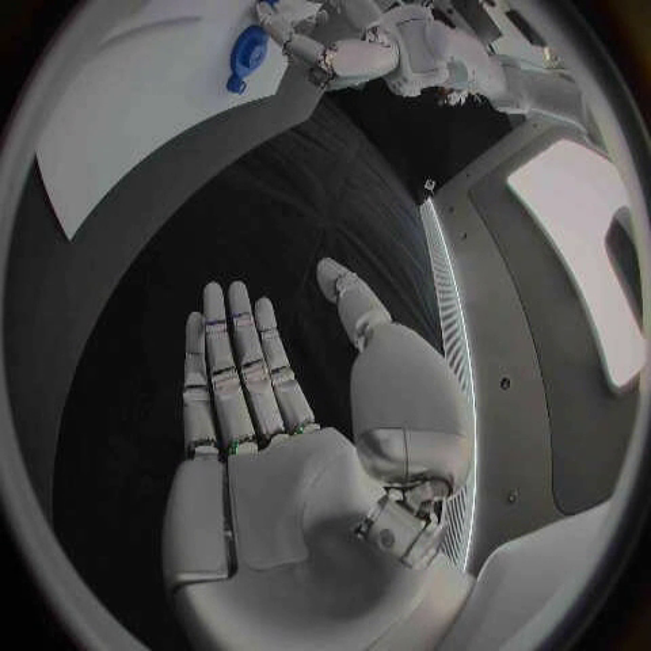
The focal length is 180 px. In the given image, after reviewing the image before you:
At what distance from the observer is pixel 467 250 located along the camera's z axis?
164.4cm

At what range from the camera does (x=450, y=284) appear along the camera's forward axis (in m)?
1.74

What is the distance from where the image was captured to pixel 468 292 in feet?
4.95

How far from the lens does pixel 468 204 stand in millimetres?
1744

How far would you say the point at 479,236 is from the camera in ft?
4.97

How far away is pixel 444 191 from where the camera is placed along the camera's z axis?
223.8 centimetres

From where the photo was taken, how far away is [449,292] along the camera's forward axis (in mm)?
1725

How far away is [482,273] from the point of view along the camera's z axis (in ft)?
4.58
